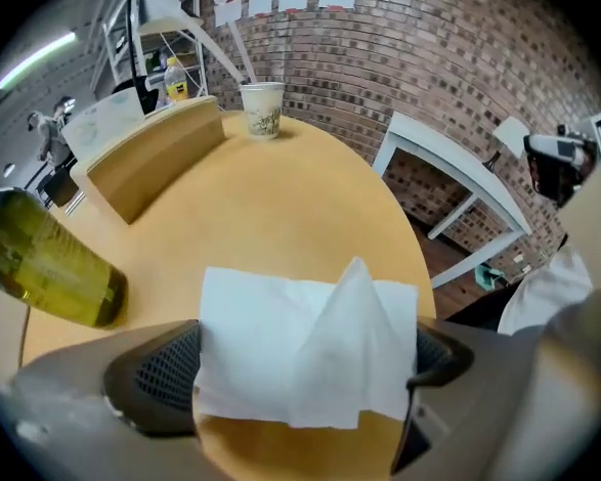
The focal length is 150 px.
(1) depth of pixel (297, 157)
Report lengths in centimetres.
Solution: 22.6 centimetres
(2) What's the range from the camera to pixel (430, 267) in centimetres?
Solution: 101.7 centimetres
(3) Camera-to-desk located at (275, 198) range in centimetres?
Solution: 16.9 centimetres
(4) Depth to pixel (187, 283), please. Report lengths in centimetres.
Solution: 10.7 centimetres
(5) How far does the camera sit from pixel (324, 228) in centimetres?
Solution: 14.9 centimetres
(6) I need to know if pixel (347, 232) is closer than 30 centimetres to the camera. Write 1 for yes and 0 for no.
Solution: 1
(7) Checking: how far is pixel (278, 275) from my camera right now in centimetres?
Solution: 12.0 centimetres
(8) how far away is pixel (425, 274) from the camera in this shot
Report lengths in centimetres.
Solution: 12.7 centimetres
